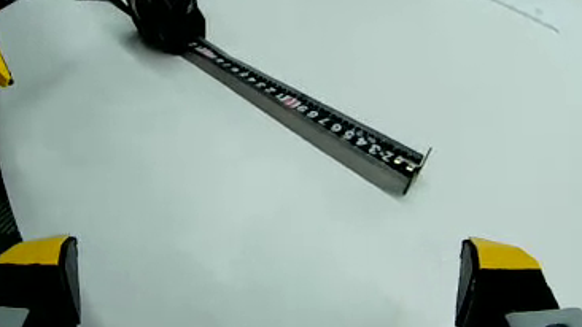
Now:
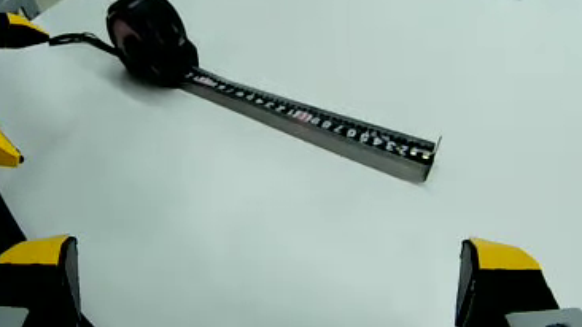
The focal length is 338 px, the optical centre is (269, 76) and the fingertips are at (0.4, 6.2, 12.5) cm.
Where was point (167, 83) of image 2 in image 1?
[171, 49]
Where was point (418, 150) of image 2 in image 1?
[403, 159]
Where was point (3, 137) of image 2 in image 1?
[2, 61]
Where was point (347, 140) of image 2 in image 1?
[330, 134]
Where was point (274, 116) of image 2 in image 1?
[264, 98]
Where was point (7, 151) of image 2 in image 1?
[1, 73]
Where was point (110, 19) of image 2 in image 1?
out of view
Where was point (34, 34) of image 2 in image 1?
out of view
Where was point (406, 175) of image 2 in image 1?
[385, 184]
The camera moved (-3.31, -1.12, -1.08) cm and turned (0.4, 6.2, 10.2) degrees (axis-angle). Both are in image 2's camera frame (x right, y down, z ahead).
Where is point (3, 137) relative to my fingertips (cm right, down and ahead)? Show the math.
In image 1: (2, 61)
Lens distortion: too large to triangulate
Depth ≈ 13.8 cm
Right of the camera ≈ -14.3 cm
Down from the camera ≈ 3.3 cm
Offset = (right, down, depth) - fingertips = (-14.3, 3.3, 13.8) - (0.4, 6.2, 12.5) = (-14.7, -2.9, 1.3) cm
Between the fingers? no
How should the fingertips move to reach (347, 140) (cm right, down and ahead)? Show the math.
In image 1: (330, 134)
Lens distortion: small
Corrected for the turn = (330, 134) rotated by (-0.4, -6.2, -10.2) degrees = (302, 127)
Disparity in x = 302 - 347 = -45 px
Pixels from centre = 302 - 269 = 33 px
Depth = (focal length * move right - pixels from centre * move ahead) / disparity = (338 * (-3.31) - 33 * (-1.08)) / (-45) = (-1118.78 - (-35.64)) / (-45) = -1083.14 / (-45) = 24.1 cm
Right of the camera ≈ 5.7 cm
Down from the camera ≈ 4.7 cm
Offset = (right, down, depth) - fingertips = (5.7, 4.7, 24.1) - (0.4, 6.2, 12.5) = (5.3, -1.5, 11.6) cm
Between the fingers? no
